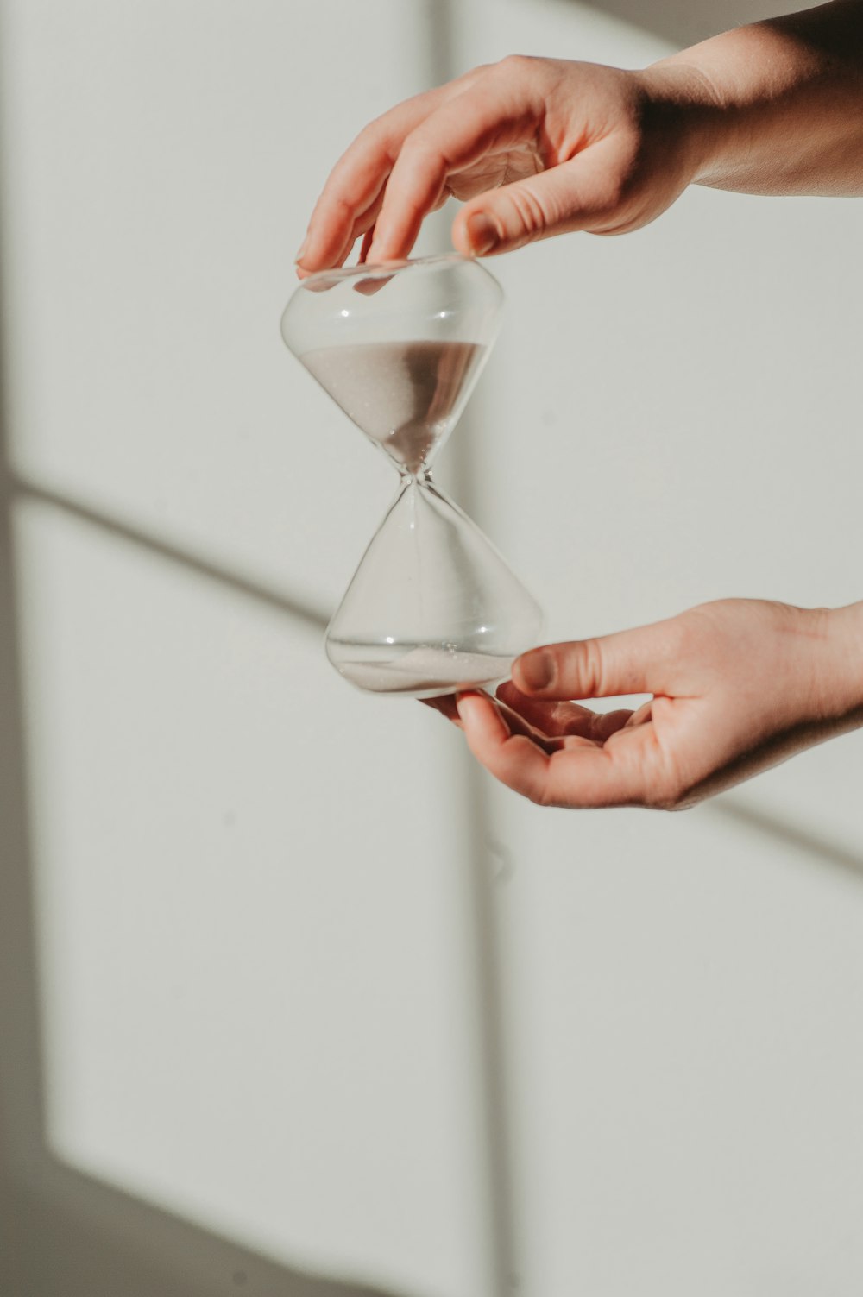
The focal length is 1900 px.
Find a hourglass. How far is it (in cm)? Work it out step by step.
Pixel: (410, 415)
Opposite edges: (387, 263), (442, 691)
Size in the image = sqrt((442 - 387)^2 + (691 - 263)^2) = 432 px
Real size ≈ 15.3 cm
Depth = focal length * real size / size in the image = 1900 * 15.3 / 432 = 67.3 cm
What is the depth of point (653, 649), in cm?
73.3
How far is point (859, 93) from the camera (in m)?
0.823
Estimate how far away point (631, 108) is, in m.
0.718
